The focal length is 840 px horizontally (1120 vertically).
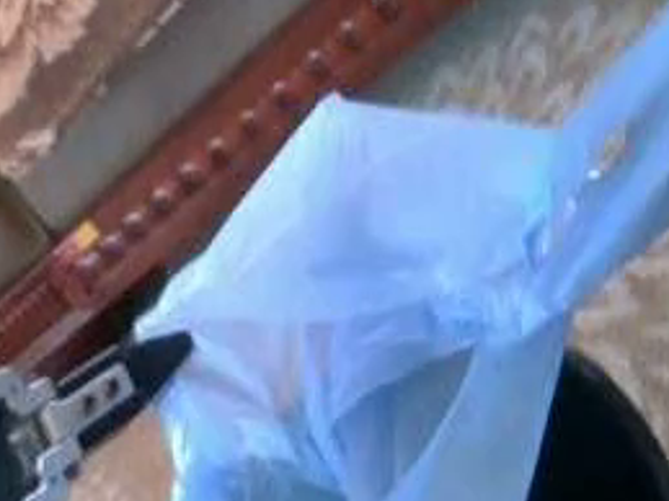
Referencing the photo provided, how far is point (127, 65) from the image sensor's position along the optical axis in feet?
2.442

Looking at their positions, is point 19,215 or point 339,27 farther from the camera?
point 19,215

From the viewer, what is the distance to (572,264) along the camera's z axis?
0.806 feet

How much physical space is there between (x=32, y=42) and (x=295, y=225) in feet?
1.688

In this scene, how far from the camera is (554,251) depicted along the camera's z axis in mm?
246

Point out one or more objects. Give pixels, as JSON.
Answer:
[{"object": "bag", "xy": [365, 411]}]

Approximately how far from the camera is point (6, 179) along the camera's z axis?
2.866ft

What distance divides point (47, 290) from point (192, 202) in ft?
0.645

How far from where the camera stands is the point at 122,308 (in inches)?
42.05

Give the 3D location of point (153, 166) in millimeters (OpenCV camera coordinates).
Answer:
(-190, -65, 871)

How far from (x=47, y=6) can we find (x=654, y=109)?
57.2cm

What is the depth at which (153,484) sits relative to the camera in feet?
2.860

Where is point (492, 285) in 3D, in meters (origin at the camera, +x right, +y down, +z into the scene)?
(0.045, 0.008, 0.251)

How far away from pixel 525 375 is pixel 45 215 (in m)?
0.754

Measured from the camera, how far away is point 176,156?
86.1 cm

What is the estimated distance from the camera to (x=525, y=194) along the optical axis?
248 millimetres
